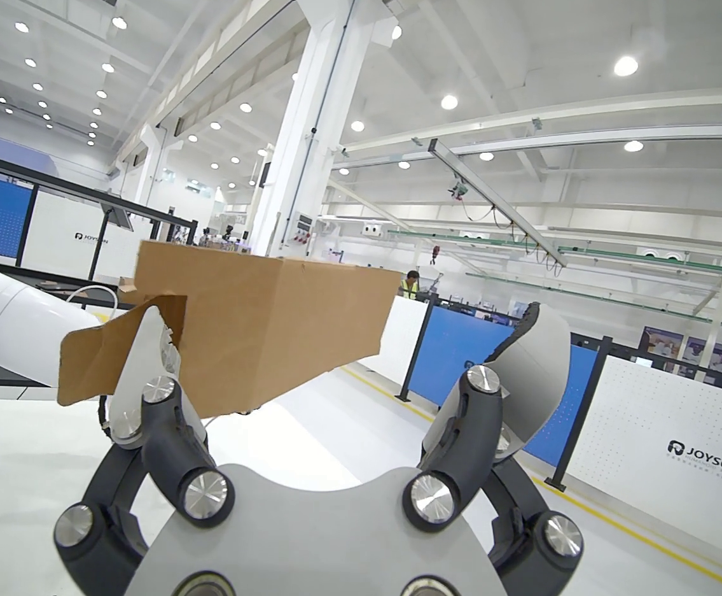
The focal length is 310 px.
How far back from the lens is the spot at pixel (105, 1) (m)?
3.54 metres
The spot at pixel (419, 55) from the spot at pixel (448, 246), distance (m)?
2.92 metres
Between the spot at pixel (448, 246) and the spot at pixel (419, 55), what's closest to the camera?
the spot at pixel (419, 55)
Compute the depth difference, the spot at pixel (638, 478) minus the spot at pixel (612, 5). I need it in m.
-0.50 metres
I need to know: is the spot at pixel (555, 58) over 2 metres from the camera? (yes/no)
yes
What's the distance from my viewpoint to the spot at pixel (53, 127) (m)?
5.27 metres
